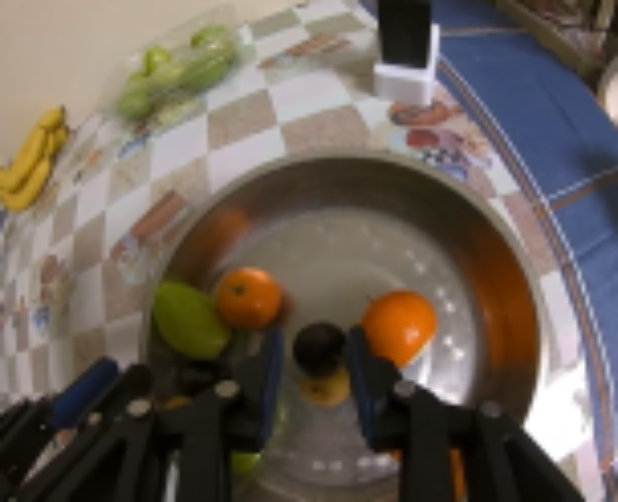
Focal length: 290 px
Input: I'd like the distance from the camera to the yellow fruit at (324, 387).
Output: Roughly 13.3 cm.
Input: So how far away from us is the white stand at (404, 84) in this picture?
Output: Roughly 19.1 cm.
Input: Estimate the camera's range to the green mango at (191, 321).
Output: Roughly 14.7 cm.
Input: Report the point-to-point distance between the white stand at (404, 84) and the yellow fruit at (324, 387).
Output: Roughly 21.7 cm.
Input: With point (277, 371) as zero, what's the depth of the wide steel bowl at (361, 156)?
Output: Roughly 6.8 cm.
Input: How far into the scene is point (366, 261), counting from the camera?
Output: Roughly 17.3 cm.
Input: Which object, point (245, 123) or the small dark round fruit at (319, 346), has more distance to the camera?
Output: Point (245, 123).
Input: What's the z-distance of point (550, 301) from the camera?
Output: Roughly 13.5 cm.
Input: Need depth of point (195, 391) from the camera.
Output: Roughly 15.1 cm.
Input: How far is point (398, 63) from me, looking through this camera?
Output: Roughly 18.4 cm.
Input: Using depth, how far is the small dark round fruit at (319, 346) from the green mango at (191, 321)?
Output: Roughly 7.5 cm.
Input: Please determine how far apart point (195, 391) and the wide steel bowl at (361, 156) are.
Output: Roughly 17.2 cm.
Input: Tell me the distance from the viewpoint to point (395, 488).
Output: Roughly 12.1 cm.
